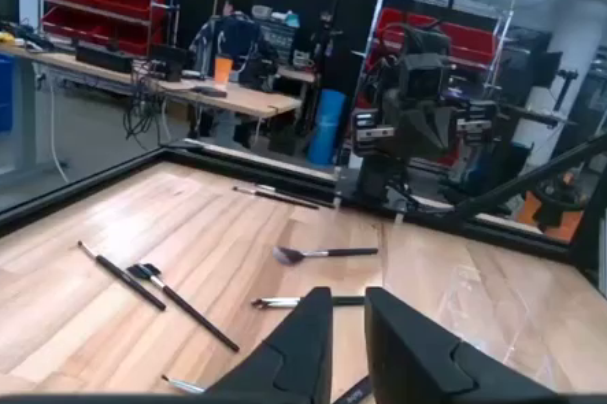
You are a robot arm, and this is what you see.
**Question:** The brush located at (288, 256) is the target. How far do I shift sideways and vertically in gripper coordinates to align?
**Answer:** Shift 37 mm left and 156 mm down.

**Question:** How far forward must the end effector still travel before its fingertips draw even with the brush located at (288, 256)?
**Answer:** Around 400 mm forward.

